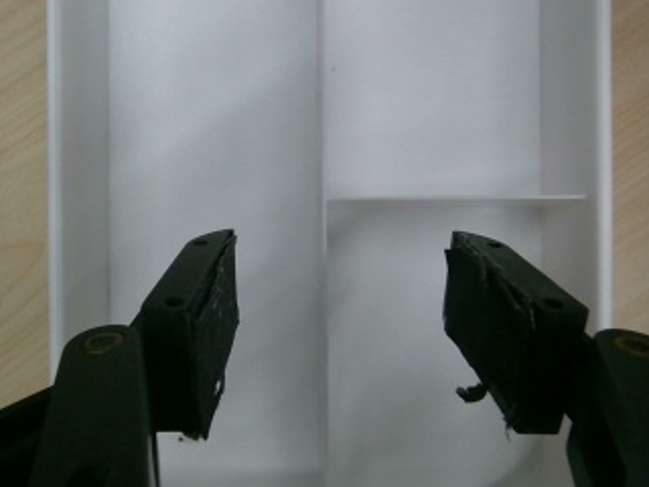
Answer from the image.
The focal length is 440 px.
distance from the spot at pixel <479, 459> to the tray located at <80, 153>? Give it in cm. 16.7
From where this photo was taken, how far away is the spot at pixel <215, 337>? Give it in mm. 83
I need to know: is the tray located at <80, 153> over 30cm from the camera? nope
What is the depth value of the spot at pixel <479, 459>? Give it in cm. 15.4
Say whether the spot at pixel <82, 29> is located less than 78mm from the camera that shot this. nope
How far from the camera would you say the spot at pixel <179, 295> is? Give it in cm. 7.4
